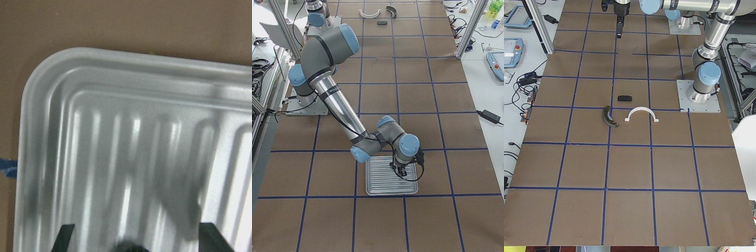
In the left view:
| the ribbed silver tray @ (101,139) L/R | Left. |
